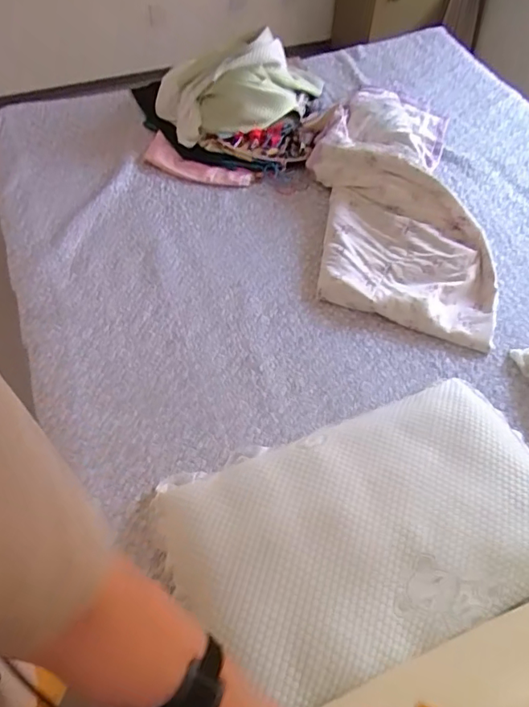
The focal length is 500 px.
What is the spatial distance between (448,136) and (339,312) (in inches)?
33.14

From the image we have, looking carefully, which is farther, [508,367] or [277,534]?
[508,367]

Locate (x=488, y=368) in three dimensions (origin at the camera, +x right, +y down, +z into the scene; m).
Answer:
(0.505, 0.035, 1.135)

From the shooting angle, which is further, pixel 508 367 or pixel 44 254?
pixel 44 254

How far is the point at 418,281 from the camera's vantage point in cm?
121.4

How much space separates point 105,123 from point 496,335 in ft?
4.450

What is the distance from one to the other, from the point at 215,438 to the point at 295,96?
3.693 ft

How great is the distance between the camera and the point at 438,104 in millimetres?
1692

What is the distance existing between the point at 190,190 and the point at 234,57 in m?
0.435

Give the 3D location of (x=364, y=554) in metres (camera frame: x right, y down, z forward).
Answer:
(0.161, 0.323, 0.801)

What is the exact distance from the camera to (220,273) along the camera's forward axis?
129.0 cm

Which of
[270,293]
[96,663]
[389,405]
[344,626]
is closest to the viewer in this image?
[96,663]

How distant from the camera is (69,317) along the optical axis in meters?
1.191

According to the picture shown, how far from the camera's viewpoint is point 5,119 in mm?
1675

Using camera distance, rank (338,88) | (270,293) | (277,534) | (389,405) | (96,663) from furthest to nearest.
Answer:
(338,88)
(270,293)
(389,405)
(277,534)
(96,663)

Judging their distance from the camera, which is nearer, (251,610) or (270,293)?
(251,610)

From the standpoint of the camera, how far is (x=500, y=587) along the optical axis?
790 mm

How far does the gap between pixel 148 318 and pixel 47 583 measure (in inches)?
37.13

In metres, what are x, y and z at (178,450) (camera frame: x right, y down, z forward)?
(-0.175, 0.199, 1.021)

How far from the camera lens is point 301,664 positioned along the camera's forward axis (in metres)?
0.727

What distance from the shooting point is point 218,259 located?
51.92 inches

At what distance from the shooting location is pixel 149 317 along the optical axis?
1210 mm

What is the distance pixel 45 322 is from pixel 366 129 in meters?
1.060
